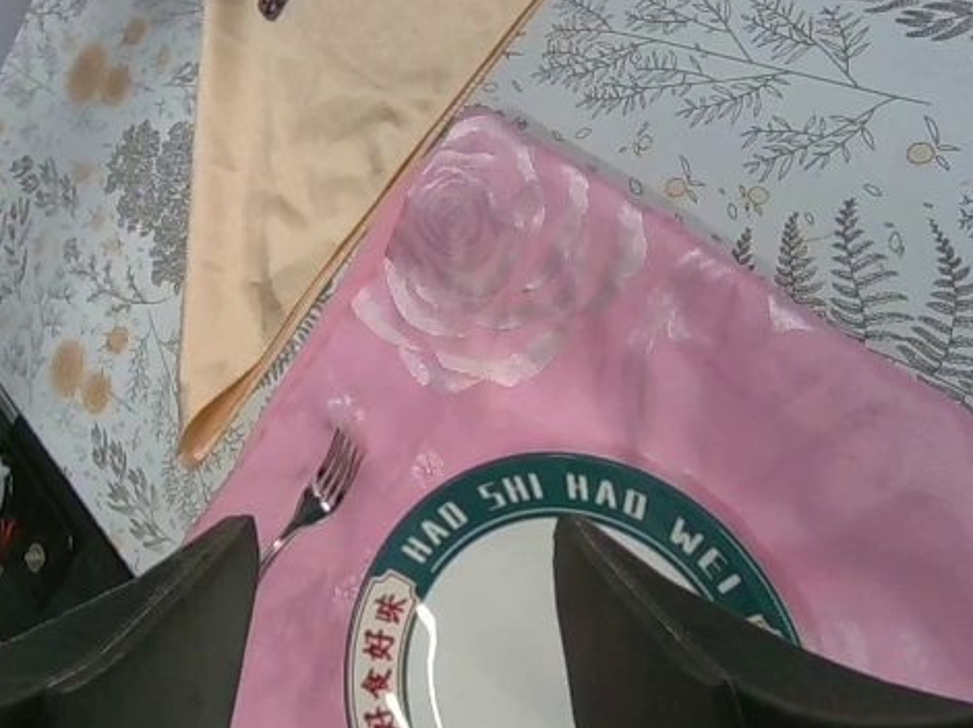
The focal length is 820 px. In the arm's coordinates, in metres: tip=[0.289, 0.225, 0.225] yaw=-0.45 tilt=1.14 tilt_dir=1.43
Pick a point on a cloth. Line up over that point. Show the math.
Cloth: pixel (518, 311)
Spot straight below the gripper: (684, 552)
Offset right in the image: about -0.068 m
Offset up in the image: about 0.106 m
Image right, in the arm's axes = (cos(yaw), sin(yaw)) = (cos(-0.45), sin(-0.45)) = (0.900, -0.435)
Image up, in the arm's axes = (-sin(yaw), cos(yaw)) = (0.435, 0.900)
Move = offset right * image right + offset up * image up = -0.068 * (0.900, -0.435) + 0.106 * (0.435, 0.900) = (-0.015, 0.125) m
New position = tip + move = (0.289, 0.225) + (-0.015, 0.125) = (0.274, 0.350) m
Length of the move = sqrt((-0.015)^2 + 0.125^2) = 0.126 m
Lined up before moving (within 0.02 m)? 0.126 >= 0.02, so no
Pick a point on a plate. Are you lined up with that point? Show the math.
Plate: pixel (458, 704)
Spot straight below the gripper: (684, 552)
Offset right in the image: about -0.105 m
Offset up in the image: about -0.066 m
Image right, in the arm's axes = (cos(yaw), sin(yaw)) = (cos(-0.45), sin(-0.45)) = (0.900, -0.435)
Image up, in the arm's axes = (-sin(yaw), cos(yaw)) = (0.435, 0.900)
Move = offset right * image right + offset up * image up = -0.105 * (0.900, -0.435) + (-0.066) * (0.435, 0.900) = (-0.123, -0.014) m
New position = tip + move = (0.289, 0.225) + (-0.123, -0.014) = (0.166, 0.211) m
Length of the move = sqrt((-0.123)^2 + (-0.014)^2) = 0.124 m
Lined up (within 0.02 m)? 0.124 >= 0.02, so no
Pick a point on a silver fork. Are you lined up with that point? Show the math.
Silver fork: pixel (323, 493)
Spot straight below the gripper: (684, 552)
Offset right in the image: about -0.186 m
Offset up in the image: about 0.031 m
Image right, in the arm's axes = (cos(yaw), sin(yaw)) = (cos(-0.45), sin(-0.45)) = (0.900, -0.435)
Image up, in the arm's axes = (-sin(yaw), cos(yaw)) = (0.435, 0.900)
Move = offset right * image right + offset up * image up = -0.186 * (0.900, -0.435) + 0.031 * (0.435, 0.900) = (-0.154, 0.109) m
New position = tip + move = (0.289, 0.225) + (-0.154, 0.109) = (0.135, 0.334) m
Length of the move = sqrt((-0.154)^2 + 0.109^2) = 0.189 m
Lined up (within 0.02 m)? 0.189 >= 0.02, so no
